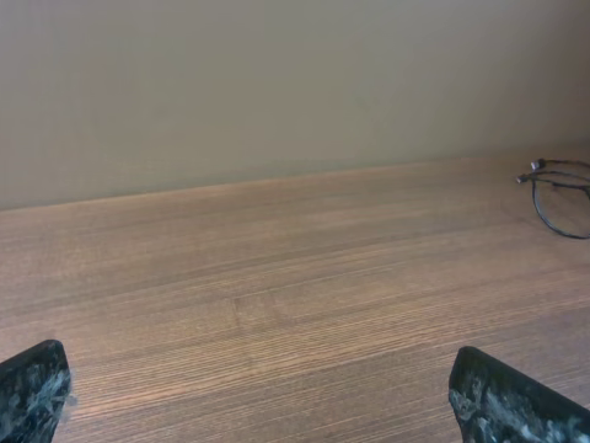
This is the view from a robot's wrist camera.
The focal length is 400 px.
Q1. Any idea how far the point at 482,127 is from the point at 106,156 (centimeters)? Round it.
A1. About 66 centimeters

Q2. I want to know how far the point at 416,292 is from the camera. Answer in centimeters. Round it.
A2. About 40 centimeters

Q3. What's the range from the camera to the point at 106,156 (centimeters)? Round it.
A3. About 56 centimeters

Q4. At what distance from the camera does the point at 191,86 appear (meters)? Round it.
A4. About 0.56 meters

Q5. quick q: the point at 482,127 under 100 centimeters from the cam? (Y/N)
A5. Y

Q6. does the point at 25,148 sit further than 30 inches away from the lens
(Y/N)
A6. N

